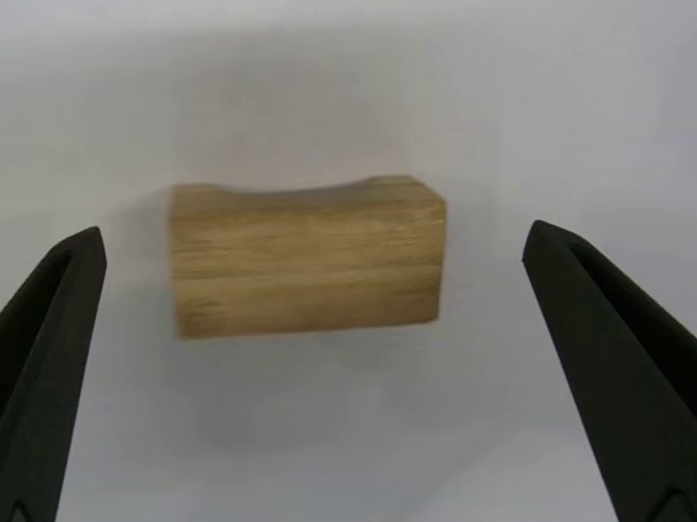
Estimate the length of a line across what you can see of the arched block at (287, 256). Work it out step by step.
Physical size ≈ 5.6 cm
Endpoints: (170, 262), (445, 250)
Size in pixels = √((445 - 170)² + (262 - 250)²) = 275 px
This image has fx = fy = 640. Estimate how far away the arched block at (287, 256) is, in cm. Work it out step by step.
Depth = focal length · physical size / size in pixels = 640 · 5.6 / 275 = 13.0 cm
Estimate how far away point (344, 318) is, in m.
0.132
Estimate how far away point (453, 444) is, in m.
0.184
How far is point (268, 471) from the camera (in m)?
0.181
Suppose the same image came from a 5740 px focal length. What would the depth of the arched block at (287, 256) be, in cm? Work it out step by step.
Depth = focal length · physical size / size in pixels = 5740 · 5.6 / 275 = 116.9 cm
